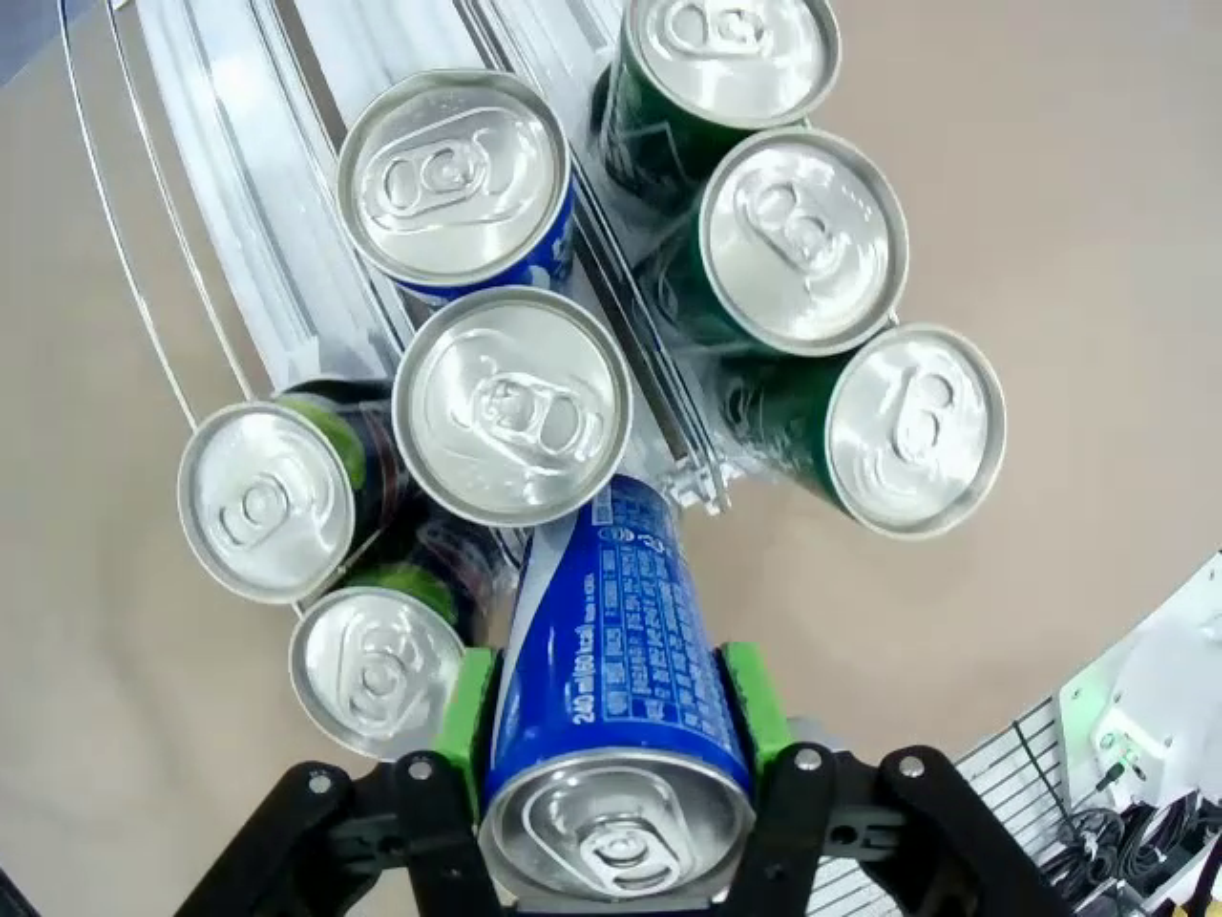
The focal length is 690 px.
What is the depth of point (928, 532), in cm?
16.0
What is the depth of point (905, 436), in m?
0.155
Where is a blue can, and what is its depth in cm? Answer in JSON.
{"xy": [617, 788], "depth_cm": 9.9}
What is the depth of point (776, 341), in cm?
14.9
